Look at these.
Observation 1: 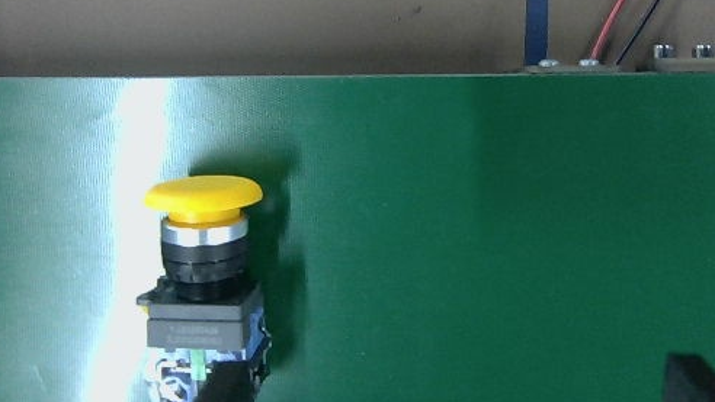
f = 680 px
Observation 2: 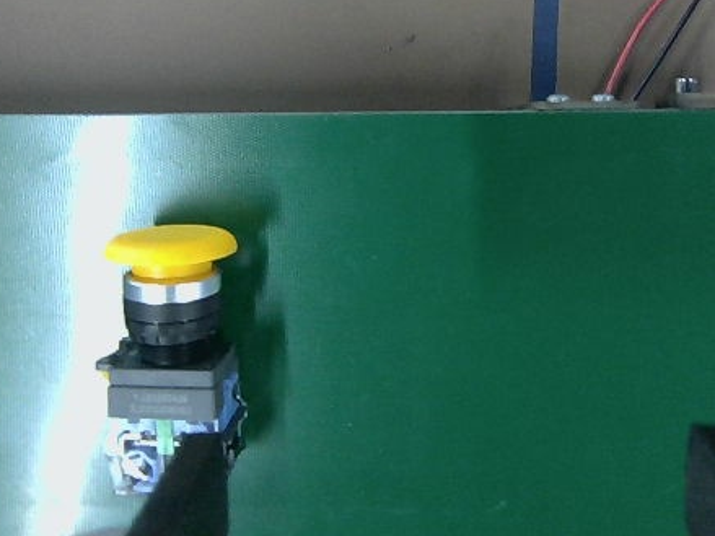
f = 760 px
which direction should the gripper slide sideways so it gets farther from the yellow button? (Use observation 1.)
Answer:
right
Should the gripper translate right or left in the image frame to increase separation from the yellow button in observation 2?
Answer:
right
